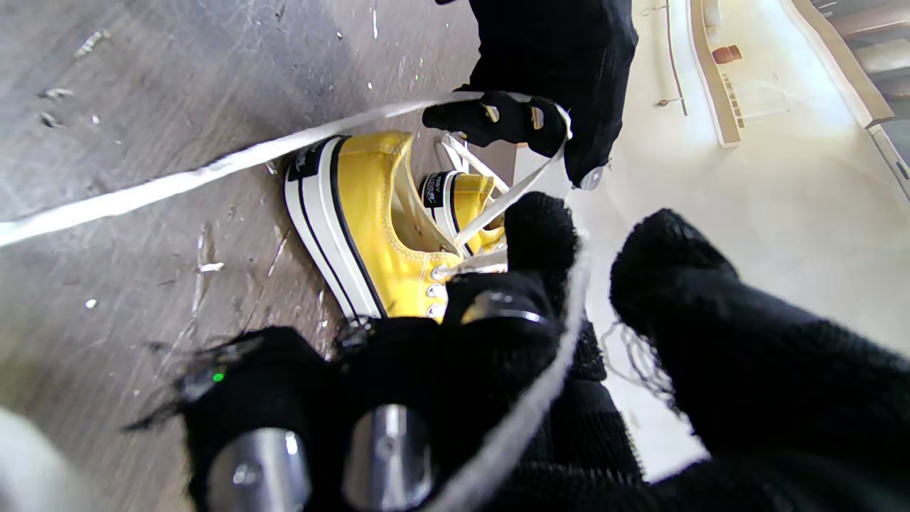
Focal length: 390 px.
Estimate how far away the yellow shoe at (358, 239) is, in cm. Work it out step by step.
True span: about 7.0 cm
Endpoints: (312, 258), (426, 212)
Span in pixels = sqrt((426 - 312)^2 + (258 - 212)^2) = 123 px
Depth = focal length * true span / span in pixels = 390 * 7.0 / 123 = 22.2 cm
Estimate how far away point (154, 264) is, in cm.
13.7
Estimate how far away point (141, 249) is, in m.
0.13
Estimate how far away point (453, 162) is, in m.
0.47
